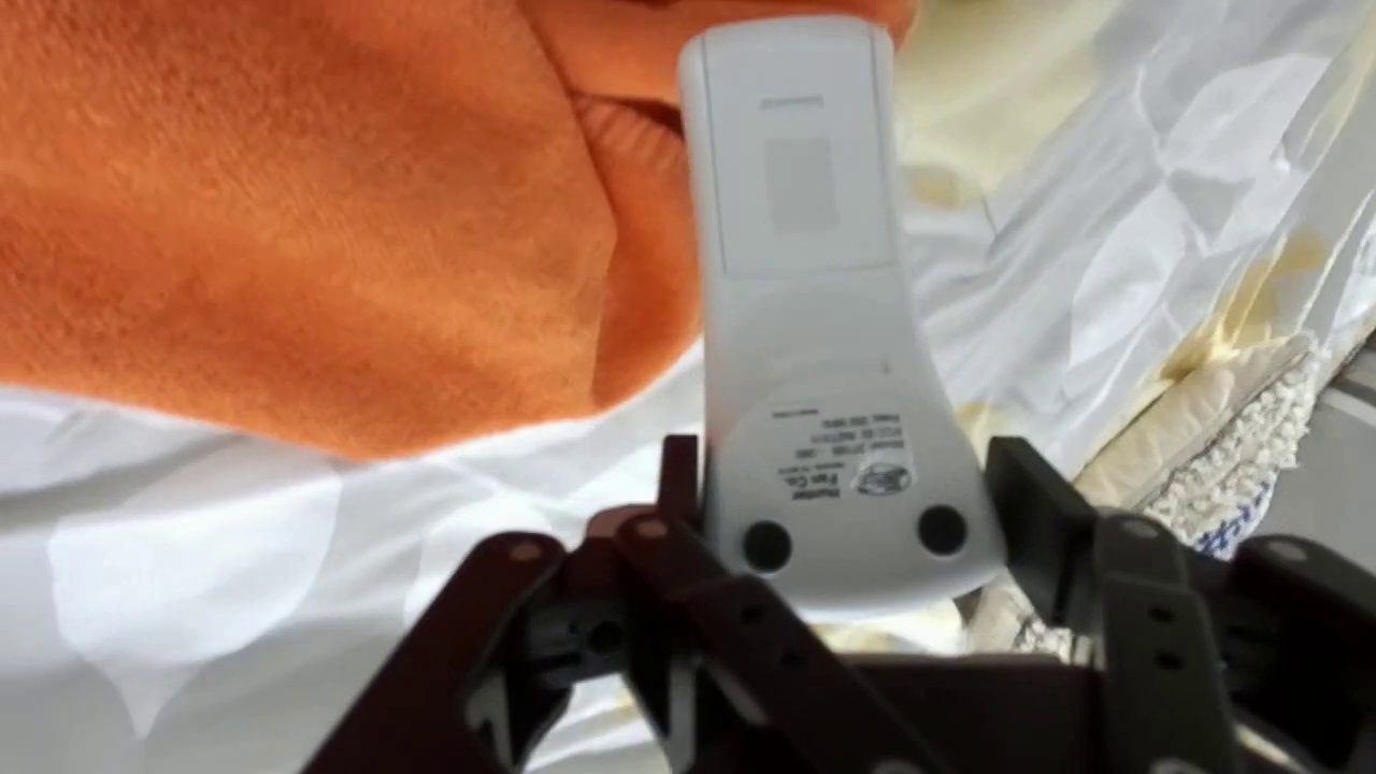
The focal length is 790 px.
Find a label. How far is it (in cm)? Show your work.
Position in the image: (843, 447)
Opposite edges: (782, 455), (909, 448)
Size in pixels = sqrt((909 - 782)^2 + (455 - 448)^2) = 127 px
Physical size ≈ 2.4 cm
Distance from the camera = focal length * physical size / size in pixels = 790 * 2.4 / 127 = 14.9 cm
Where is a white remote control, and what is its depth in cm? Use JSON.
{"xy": [847, 498], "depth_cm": 14.4}
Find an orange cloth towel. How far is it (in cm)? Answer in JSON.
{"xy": [346, 216], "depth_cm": 21.5}
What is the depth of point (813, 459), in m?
0.14
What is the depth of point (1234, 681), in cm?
11.6
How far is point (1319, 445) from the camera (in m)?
1.30
